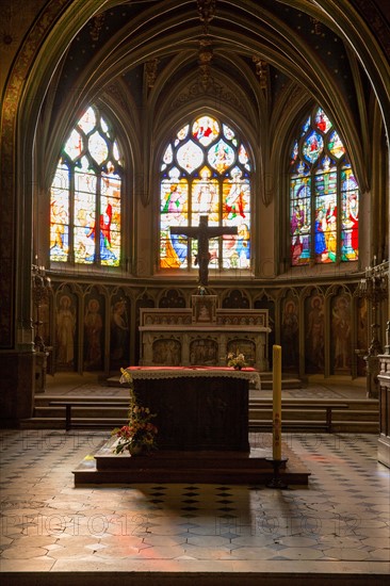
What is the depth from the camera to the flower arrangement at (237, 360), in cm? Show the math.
Opposite edges: (238, 350), (238, 370)
Actual size parallel to the image plane ~ 26.3 cm
Size in the image = 370 - 350 = 20 px
Focal length ~ 800 px
Distance = focal length * actual size / size in the image = 800 * 26.3 / 20 = 1052.0 cm
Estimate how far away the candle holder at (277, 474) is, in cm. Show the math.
Opposite edges: (276, 459), (276, 489)
Actual size parallel to the image plane ~ 33.9 cm
Size in the image = 489 - 459 = 30 px
Distance = focal length * actual size / size in the image = 800 * 33.9 / 30 = 904.0 cm
